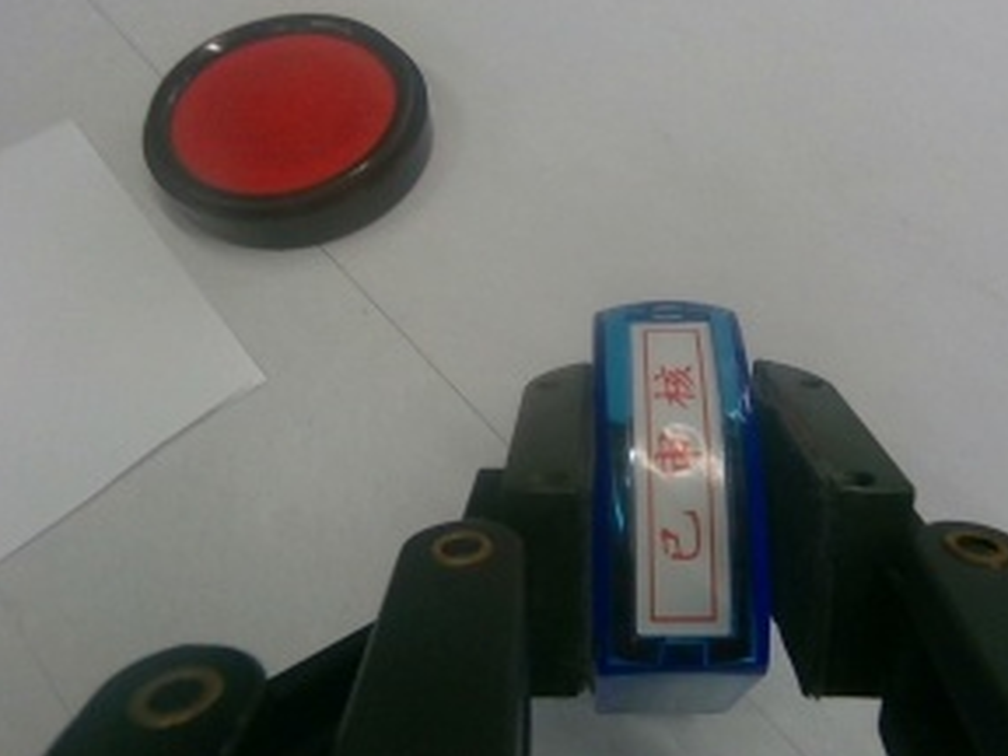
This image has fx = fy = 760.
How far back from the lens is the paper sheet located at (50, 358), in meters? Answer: 0.169m
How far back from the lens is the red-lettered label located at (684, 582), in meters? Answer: 0.080m
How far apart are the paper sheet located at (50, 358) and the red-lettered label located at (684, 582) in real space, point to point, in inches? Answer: 6.4in
